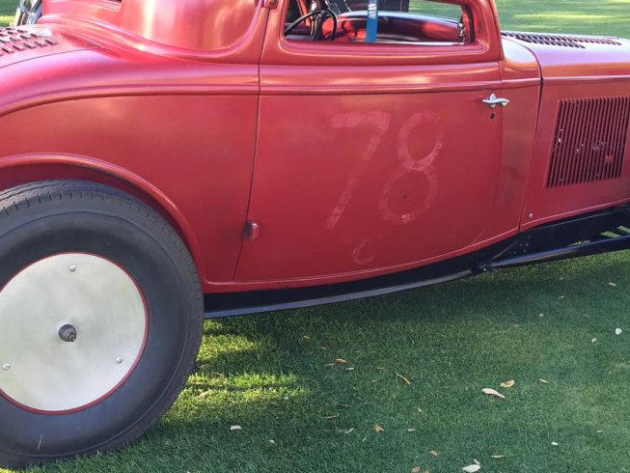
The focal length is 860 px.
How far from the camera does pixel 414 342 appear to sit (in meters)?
3.97

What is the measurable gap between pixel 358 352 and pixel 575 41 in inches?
75.9

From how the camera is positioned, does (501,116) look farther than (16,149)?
Yes

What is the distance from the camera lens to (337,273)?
3.53m

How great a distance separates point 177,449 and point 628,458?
5.34 ft

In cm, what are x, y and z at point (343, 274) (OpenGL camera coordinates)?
(12, -16, -355)

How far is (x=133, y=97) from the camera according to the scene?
2873mm

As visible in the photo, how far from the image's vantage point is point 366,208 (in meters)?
3.43

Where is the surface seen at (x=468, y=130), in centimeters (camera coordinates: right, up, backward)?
(64, 44, -359)

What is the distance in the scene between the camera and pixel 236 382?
3.58m

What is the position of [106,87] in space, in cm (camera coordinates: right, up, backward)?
(-69, 50, -284)

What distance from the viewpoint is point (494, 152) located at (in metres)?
3.71

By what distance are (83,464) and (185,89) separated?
1332mm

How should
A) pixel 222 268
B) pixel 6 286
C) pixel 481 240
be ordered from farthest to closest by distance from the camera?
1. pixel 481 240
2. pixel 222 268
3. pixel 6 286

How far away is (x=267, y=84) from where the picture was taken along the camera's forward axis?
3.07m

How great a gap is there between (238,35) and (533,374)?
1.90 meters

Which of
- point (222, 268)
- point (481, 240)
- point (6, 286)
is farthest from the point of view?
point (481, 240)

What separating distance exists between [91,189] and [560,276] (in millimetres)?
2889

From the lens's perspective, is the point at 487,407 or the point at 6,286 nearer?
the point at 6,286

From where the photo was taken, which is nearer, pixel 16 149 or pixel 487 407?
pixel 16 149

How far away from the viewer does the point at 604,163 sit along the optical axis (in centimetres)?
428

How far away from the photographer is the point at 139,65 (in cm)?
293

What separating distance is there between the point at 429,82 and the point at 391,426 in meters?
1.35
